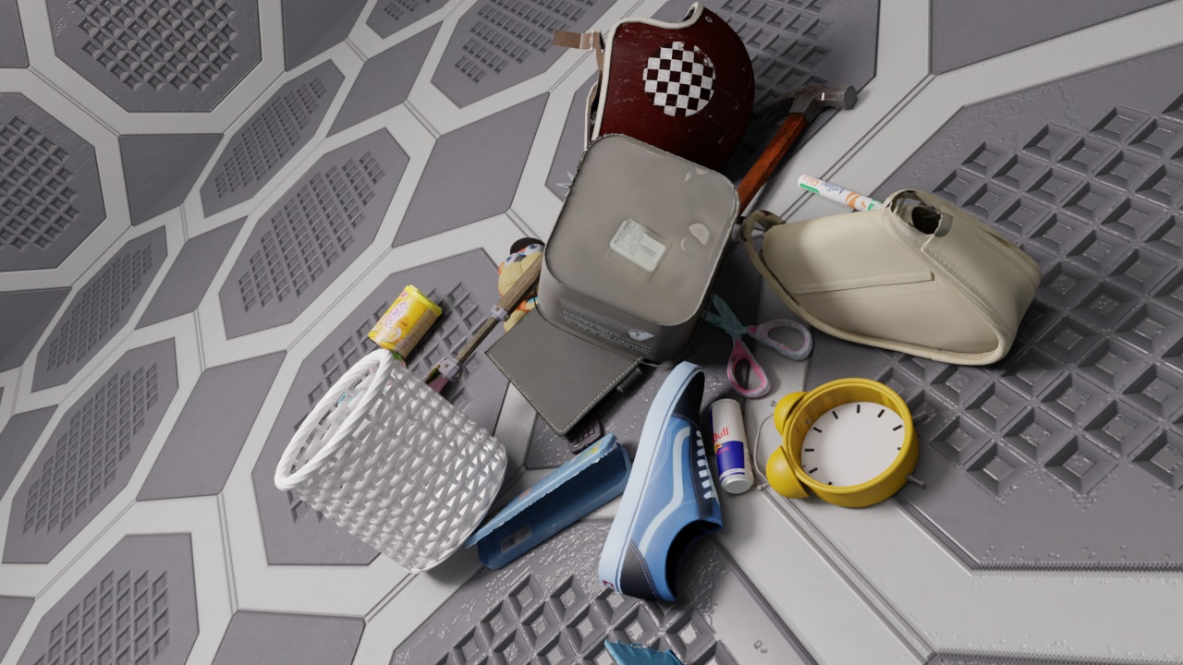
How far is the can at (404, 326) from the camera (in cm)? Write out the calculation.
Opposite edges: (425, 294), (382, 348)
Physical span across the line of sight ≈ 10.5 cm
Span in the image = sqrt((425 - 382)^2 + (348 - 294)^2) = 69 px
Focal length ≈ 850 px
Distance = focal length * physical span / span in the image = 850 * 10.5 / 69 = 129.3 cm
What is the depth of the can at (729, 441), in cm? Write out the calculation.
Opposite edges: (723, 398), (739, 494)
Physical span across the line of sight ≈ 9.6 cm
Span in the image = sqrt((739 - 723)^2 + (494 - 398)^2) = 97 px
Distance = focal length * physical span / span in the image = 850 * 9.6 / 97 = 84.1 cm
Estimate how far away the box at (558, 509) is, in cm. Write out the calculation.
Opposite edges: (478, 556), (628, 454)
Physical span across the line of sight ≈ 20.0 cm
Span in the image = sqrt((628 - 478)^2 + (556 - 454)^2) = 181 px
Distance = focal length * physical span / span in the image = 850 * 20.0 / 181 = 93.9 cm
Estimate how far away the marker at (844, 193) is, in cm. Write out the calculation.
Opposite edges: (798, 178), (878, 208)
Physical span across the line of sight ≈ 9.6 cm
Span in the image = sqrt((878 - 798)^2 + (208 - 178)^2) = 85 px
Distance = focal length * physical span / span in the image = 850 * 9.6 / 85 = 96.0 cm
